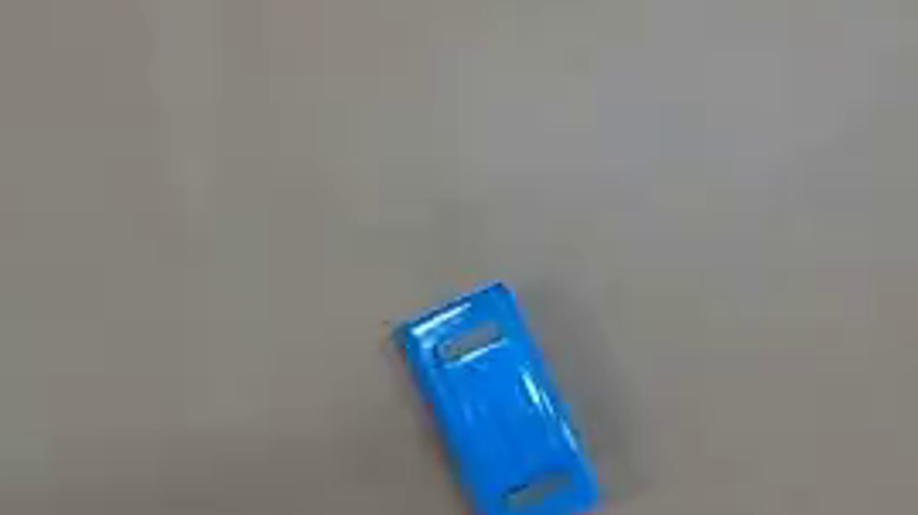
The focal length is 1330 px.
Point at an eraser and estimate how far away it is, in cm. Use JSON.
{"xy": [493, 414], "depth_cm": 57.7}
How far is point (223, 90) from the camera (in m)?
0.612
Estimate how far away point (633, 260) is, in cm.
61.5
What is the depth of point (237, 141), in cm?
61.1
